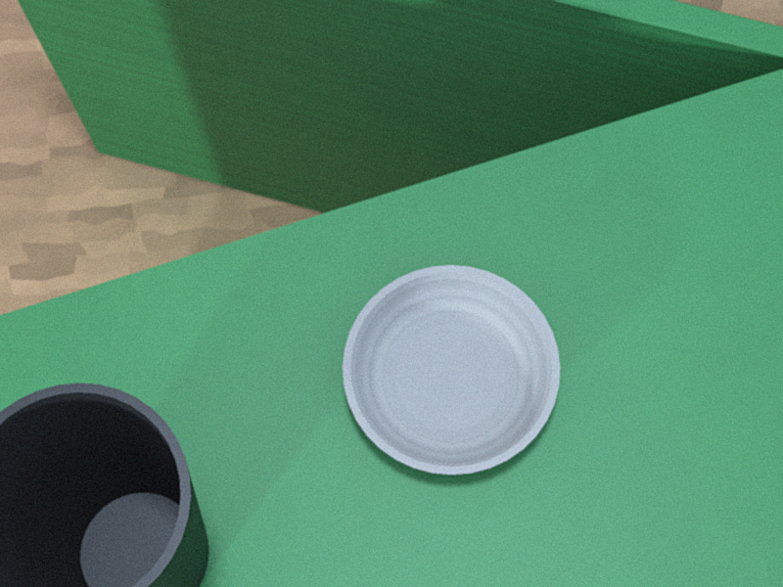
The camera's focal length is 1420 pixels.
Q: Give the depth of the bowl at (451, 370) relative to the camera. Measure in millimeters.
A: 548
Q: Say whether point (151, 164) sits closer to the lens than point (358, 560) does. Return a boolean.
A: false
Q: I'd like to know the distance between the bowl at (451, 370) and point (126, 459). Measure in millimeters.
A: 130
Q: For this image, determine the depth of point (420, 185). Measure in millimeters.
A: 578
Q: How far is point (673, 138) from me, looking through this camera in millimeters?
A: 582
Q: Say which is nearer to the lens: point (143, 57) or point (725, 561).
A: point (725, 561)
Q: How far is point (126, 459) from where the picture was taken in millimeters?
A: 498
